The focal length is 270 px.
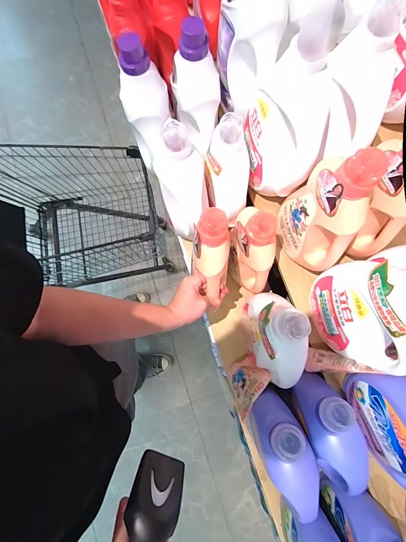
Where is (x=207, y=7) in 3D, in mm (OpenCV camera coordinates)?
(13, -685, 697)

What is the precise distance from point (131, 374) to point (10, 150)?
0.813 metres

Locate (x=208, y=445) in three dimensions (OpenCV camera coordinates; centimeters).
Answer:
(3.0, 91.1, 140.2)

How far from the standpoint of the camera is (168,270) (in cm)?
146.0

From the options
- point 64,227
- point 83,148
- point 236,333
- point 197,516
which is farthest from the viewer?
point 197,516

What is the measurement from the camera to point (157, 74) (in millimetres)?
597

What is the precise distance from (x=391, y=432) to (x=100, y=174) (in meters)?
1.122

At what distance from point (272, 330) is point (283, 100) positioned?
42.7cm

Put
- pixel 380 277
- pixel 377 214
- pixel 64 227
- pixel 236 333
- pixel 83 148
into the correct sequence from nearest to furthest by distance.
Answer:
pixel 380 277 < pixel 377 214 < pixel 236 333 < pixel 83 148 < pixel 64 227

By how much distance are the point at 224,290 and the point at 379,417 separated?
0.363 metres

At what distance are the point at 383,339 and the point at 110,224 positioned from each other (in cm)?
106.2

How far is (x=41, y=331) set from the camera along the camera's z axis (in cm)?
39.0

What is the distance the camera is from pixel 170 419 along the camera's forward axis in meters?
1.357

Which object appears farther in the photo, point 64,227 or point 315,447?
point 64,227

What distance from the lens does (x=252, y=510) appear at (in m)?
1.370

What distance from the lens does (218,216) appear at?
0.494 meters

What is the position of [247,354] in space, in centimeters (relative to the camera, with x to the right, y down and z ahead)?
(12.2, 22.9, 73.5)

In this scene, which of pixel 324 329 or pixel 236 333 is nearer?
pixel 324 329

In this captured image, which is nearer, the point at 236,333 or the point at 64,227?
the point at 236,333

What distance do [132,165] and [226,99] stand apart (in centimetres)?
43.4

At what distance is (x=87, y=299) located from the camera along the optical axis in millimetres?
439

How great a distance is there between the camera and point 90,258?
0.951 meters

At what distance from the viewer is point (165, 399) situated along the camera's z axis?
147.5cm
